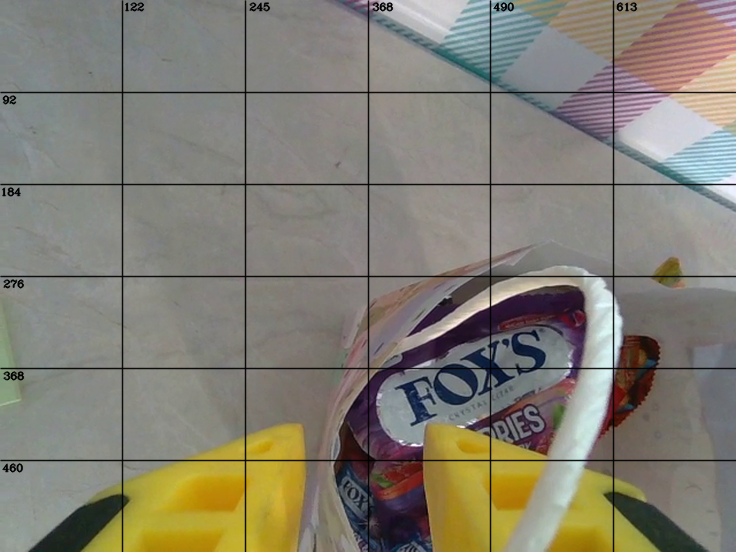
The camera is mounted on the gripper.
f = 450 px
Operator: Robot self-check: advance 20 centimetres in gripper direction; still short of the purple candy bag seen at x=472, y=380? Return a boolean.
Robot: false
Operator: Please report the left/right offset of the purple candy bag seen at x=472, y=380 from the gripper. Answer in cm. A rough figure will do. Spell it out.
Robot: five centimetres to the right
